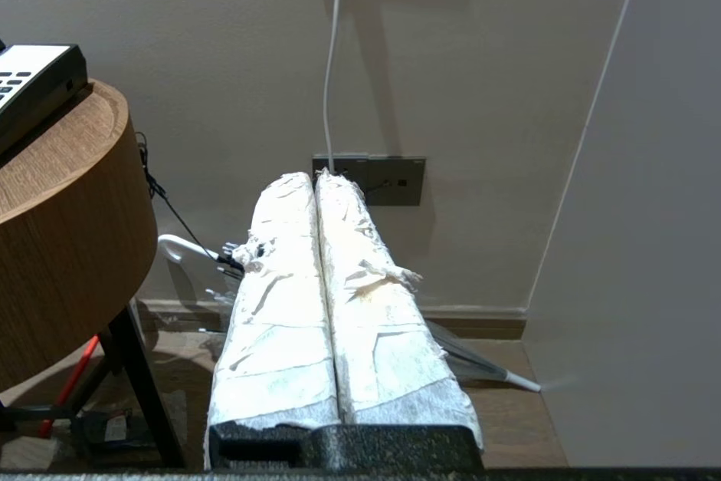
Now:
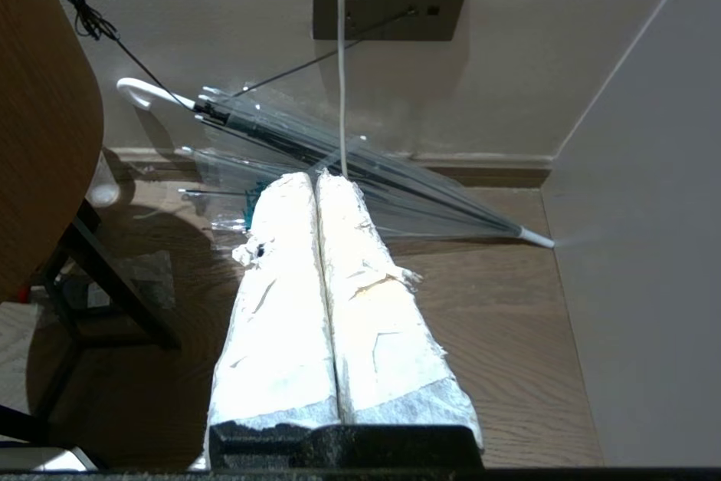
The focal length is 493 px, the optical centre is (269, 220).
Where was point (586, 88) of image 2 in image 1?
[536, 245]
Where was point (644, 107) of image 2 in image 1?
[578, 252]
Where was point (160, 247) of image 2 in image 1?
[177, 388]
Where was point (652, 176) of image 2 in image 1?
[595, 305]
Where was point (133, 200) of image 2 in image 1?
[156, 347]
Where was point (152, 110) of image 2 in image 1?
[181, 264]
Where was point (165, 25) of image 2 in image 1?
[201, 194]
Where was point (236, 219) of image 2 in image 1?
hidden
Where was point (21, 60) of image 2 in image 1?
[122, 179]
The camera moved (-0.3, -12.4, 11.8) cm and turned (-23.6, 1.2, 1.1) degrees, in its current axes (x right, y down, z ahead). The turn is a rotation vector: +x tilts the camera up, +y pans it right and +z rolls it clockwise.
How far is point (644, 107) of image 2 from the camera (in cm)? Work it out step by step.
Match in image 1: (578, 252)
Lens distortion: too large to triangulate
Estimated depth ≈ 57.9 cm
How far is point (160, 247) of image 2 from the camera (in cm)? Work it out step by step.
Match in image 1: (177, 388)
Lens distortion: small
With the camera's turn undone = (177, 388) rotated by (23.6, -1.2, -1.1) degrees = (172, 181)
Disparity in y = 181 - 247 = -66 px
Pixels from centre = 181 - 220 = -39 px
Depth = (focal length · move down - pixels from centre · move ahead) / disparity = (493 · (-12.4) - (-39) · 11.8) / (-66) = (-6113.2 - (-460.2)) / (-66) = -5653 / (-66) = 85.7 cm
